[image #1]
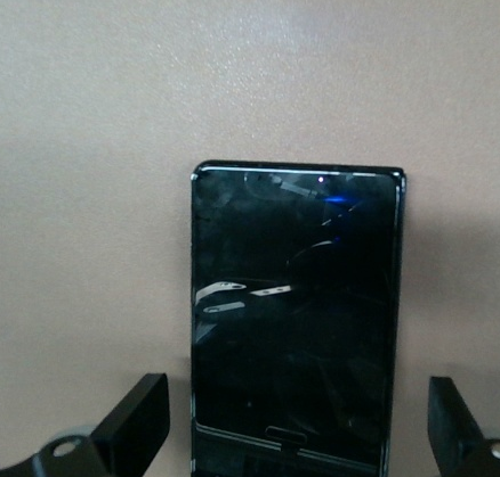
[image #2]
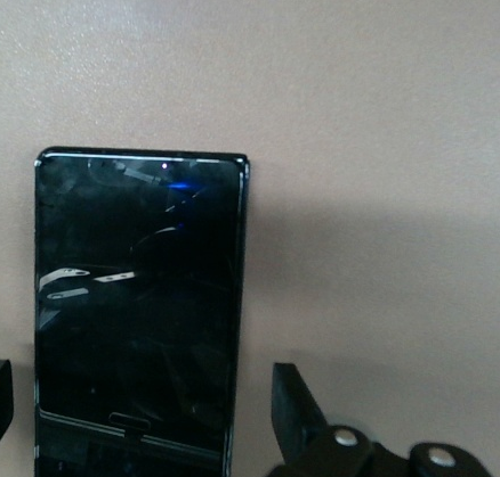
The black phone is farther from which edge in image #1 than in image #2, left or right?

left

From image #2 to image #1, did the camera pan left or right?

left

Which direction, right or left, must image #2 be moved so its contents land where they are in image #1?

right

